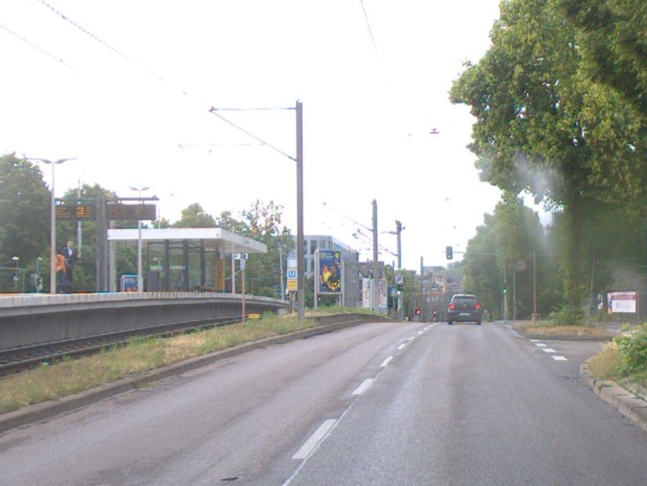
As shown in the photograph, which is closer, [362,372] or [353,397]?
[353,397]

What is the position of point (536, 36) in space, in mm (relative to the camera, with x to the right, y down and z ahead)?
(6467, -5998, 36845)

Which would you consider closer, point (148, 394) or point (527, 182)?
point (148, 394)

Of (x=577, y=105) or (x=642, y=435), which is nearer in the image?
(x=642, y=435)

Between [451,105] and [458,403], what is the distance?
84.9 ft

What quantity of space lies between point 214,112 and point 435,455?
110 ft

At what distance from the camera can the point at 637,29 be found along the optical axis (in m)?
17.0

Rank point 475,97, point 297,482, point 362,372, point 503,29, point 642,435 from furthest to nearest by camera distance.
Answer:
1. point 503,29
2. point 475,97
3. point 362,372
4. point 642,435
5. point 297,482

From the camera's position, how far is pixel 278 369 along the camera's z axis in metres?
21.8

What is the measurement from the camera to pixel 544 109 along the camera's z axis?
3776 centimetres

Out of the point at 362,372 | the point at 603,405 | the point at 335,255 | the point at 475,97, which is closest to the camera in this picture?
the point at 603,405

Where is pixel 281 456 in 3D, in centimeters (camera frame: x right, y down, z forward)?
(-35, 174, 1051)

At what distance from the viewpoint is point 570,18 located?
17.8 metres

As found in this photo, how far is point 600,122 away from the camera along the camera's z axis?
35969 millimetres

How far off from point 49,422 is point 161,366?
21.7 feet

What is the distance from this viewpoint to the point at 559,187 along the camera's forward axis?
38.4 m

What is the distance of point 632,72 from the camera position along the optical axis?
20.2m

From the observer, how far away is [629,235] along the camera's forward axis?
197 feet

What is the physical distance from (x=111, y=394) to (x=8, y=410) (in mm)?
2963

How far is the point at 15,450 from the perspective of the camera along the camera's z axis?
11385 mm

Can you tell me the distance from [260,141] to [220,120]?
5.00ft

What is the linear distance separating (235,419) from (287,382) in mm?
5398

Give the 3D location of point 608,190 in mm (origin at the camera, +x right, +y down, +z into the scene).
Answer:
(8609, -1518, 36387)
